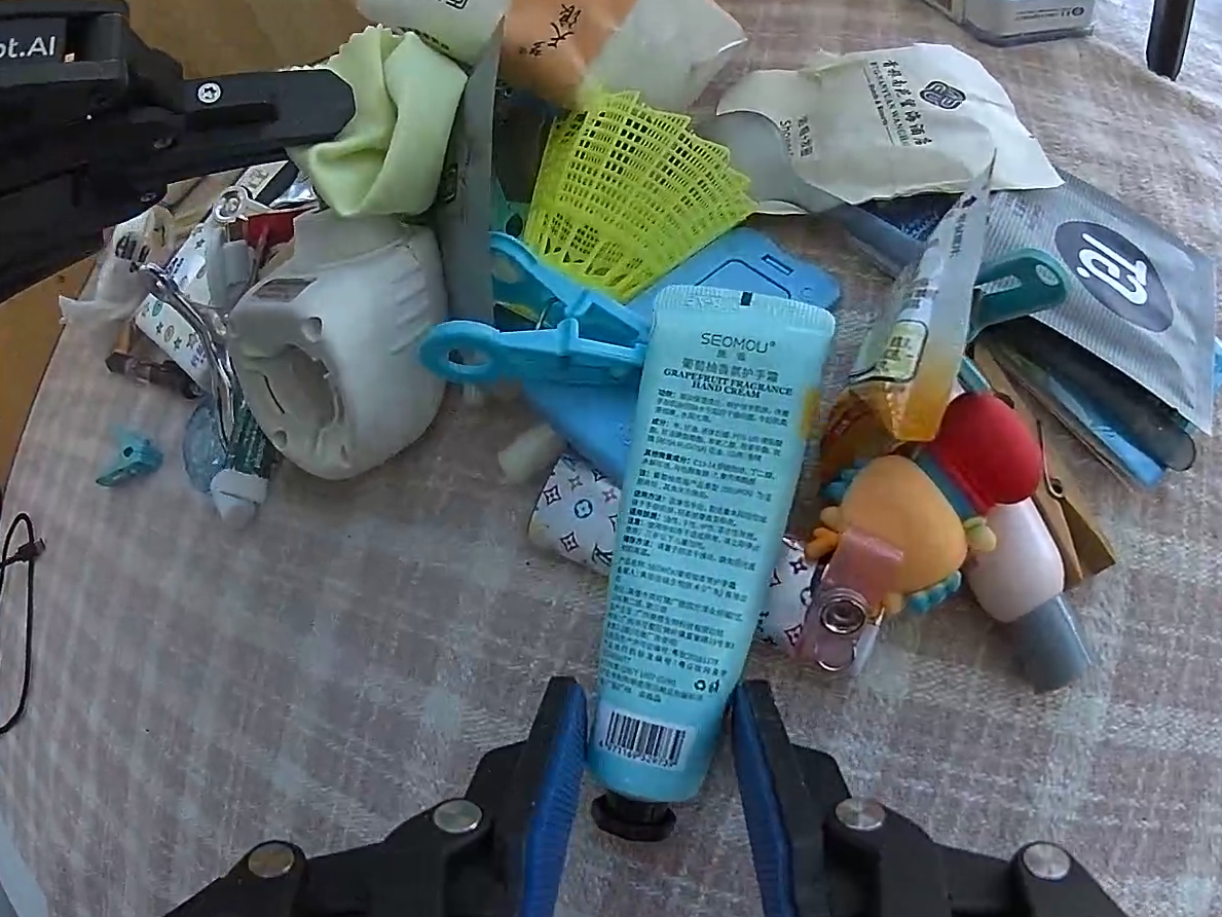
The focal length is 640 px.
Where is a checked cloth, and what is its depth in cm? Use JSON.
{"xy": [244, 722], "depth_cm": 16.7}
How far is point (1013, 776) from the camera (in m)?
0.112
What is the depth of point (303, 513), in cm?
17.8
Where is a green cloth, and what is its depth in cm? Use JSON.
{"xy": [389, 146], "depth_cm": 11.4}
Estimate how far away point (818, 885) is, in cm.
6.9
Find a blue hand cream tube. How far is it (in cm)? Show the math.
Pixel: (708, 485)
Edge pixels: (617, 535), (773, 566)
Apparent size = √((773 - 617)² + (566 - 535)²) = 159 px
Actual size ≈ 2.9 cm
Depth = focal length × actual size / apparent size = 640 × 2.9 / 159 = 11.7 cm
